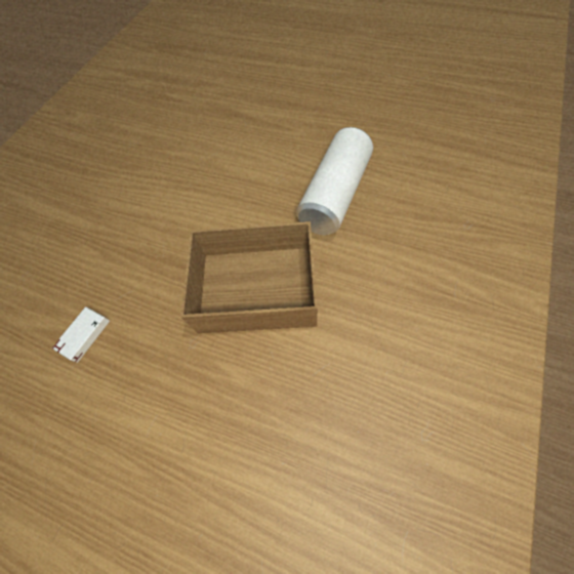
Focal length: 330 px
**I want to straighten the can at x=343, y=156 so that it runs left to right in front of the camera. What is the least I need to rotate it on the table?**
66°

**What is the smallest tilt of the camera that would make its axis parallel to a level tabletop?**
64°

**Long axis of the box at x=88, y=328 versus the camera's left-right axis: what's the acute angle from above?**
62°

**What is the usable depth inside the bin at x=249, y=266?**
5 centimeters

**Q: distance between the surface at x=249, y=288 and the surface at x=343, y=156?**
19 centimeters

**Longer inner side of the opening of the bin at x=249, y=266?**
12 centimeters

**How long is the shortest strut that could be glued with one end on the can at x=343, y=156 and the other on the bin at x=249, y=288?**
2 centimeters

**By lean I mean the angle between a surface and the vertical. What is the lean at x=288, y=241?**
0°

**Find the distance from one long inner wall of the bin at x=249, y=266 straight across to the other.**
9 centimeters

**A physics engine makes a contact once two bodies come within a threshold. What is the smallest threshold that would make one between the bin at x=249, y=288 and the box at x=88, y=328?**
10 centimeters

